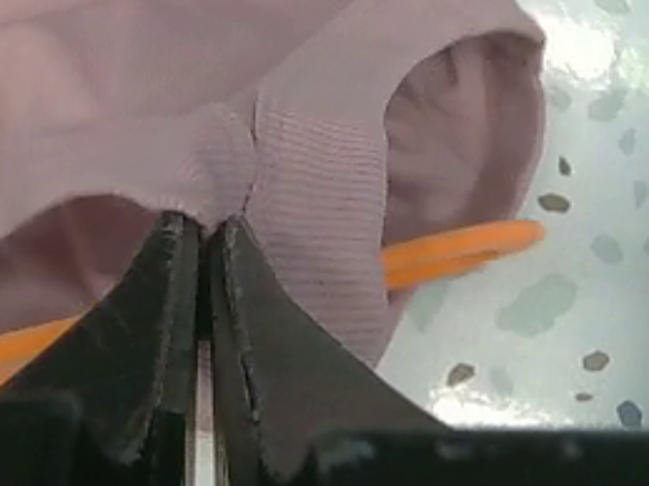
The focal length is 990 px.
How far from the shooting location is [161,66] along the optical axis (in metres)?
0.28

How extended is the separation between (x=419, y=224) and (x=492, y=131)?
3.4 centimetres

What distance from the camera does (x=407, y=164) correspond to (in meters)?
0.29

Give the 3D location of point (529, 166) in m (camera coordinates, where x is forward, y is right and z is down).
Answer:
(0.295, 0.059, -0.023)

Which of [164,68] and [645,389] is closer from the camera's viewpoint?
[164,68]

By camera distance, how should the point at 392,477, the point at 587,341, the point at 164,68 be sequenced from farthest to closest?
1. the point at 587,341
2. the point at 164,68
3. the point at 392,477

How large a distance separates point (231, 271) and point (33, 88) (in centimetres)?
18.1

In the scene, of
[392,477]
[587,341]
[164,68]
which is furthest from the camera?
[587,341]

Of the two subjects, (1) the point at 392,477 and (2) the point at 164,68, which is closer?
(1) the point at 392,477

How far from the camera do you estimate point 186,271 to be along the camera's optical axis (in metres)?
0.12

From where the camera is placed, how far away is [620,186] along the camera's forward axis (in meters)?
0.34

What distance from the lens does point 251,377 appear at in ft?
0.28

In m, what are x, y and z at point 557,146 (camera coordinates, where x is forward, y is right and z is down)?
(0.334, 0.076, -0.032)

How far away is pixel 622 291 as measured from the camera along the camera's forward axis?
340 mm

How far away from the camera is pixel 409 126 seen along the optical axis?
0.29 meters

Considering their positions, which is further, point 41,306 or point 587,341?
point 587,341

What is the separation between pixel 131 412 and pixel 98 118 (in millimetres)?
193

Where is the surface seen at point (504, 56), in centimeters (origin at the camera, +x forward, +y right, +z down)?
(27.8, 5.0, -5.2)

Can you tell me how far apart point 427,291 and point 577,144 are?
69 mm

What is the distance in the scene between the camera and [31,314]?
29.4 cm

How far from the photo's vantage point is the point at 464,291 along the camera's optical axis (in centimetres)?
34.0

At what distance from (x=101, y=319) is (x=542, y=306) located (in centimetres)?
25.9

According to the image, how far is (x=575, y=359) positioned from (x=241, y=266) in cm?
24.6
